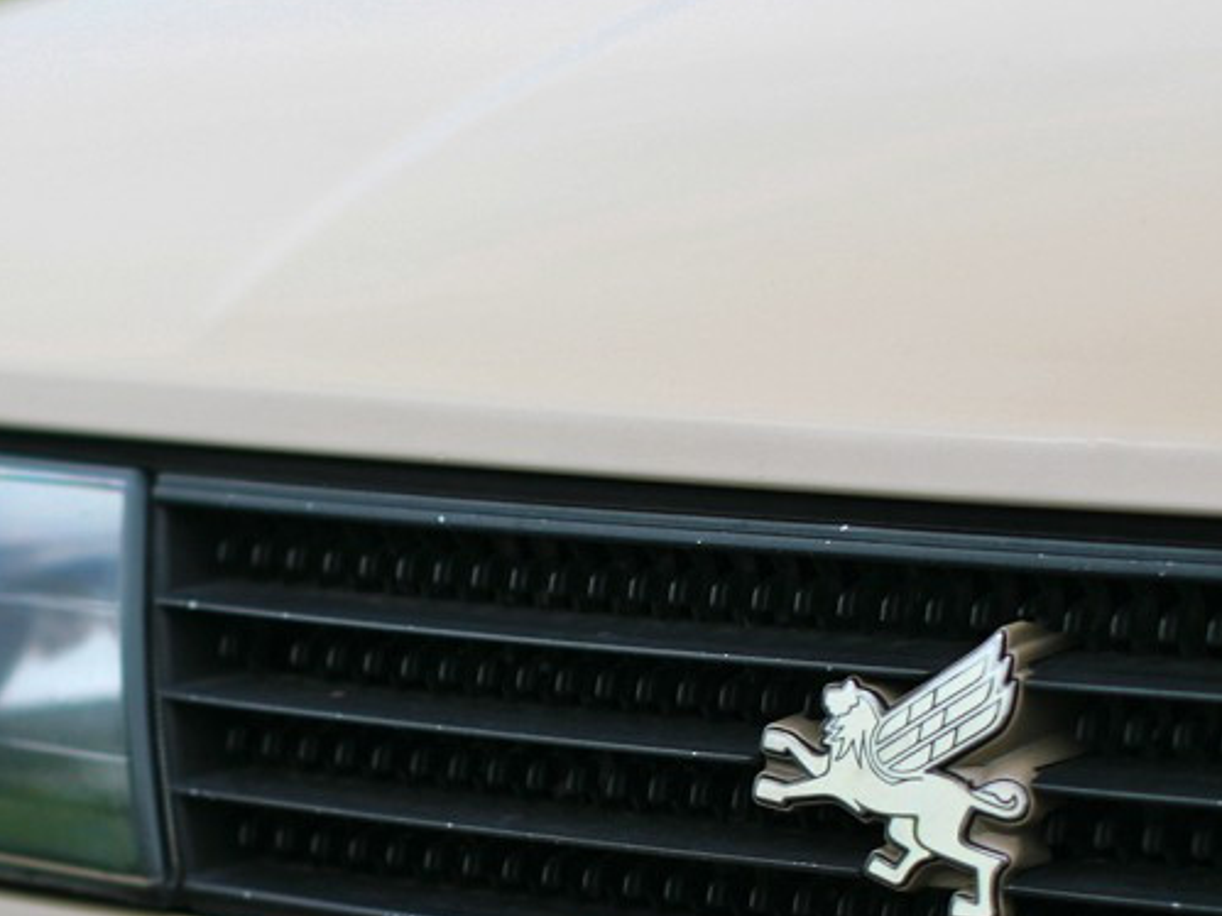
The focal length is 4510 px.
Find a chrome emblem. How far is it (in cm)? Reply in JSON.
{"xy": [919, 770], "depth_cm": 128.2}
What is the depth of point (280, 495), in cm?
136.9
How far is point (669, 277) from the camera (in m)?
1.337
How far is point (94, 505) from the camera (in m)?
1.401
